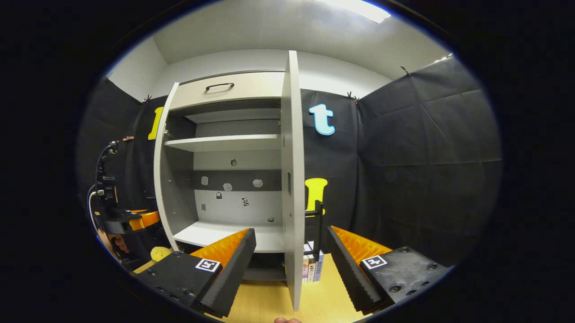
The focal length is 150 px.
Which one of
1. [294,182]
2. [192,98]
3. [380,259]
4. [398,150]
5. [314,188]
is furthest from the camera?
[314,188]

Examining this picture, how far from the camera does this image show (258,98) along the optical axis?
442 millimetres

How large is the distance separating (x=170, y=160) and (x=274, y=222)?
61.5 cm

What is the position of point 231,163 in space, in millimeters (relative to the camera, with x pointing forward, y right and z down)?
(699, -294, -11)

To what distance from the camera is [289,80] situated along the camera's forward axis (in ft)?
0.692

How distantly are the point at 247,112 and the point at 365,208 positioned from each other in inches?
41.43

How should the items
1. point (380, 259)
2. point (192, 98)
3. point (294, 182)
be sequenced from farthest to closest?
point (192, 98) > point (294, 182) > point (380, 259)

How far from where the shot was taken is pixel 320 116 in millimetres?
999

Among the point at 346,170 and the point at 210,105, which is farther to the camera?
the point at 346,170

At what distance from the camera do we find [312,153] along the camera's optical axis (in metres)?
0.985

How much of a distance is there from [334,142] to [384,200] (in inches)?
23.43

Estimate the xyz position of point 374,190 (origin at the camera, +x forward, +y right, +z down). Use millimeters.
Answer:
(877, 608, 208)

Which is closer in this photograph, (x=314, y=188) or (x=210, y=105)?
(x=210, y=105)

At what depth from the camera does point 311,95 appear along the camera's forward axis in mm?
1040

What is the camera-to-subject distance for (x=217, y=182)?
2.226 feet

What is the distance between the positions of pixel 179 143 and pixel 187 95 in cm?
21.2

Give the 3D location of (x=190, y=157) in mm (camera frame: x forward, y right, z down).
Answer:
(625, -508, -46)

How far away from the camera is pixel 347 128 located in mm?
1065

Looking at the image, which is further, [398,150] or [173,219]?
[398,150]

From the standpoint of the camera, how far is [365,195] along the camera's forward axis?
0.952 meters

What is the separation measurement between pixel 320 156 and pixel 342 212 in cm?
52.1

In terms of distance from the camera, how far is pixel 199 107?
1.407 feet

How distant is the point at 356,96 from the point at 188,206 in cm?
168.0
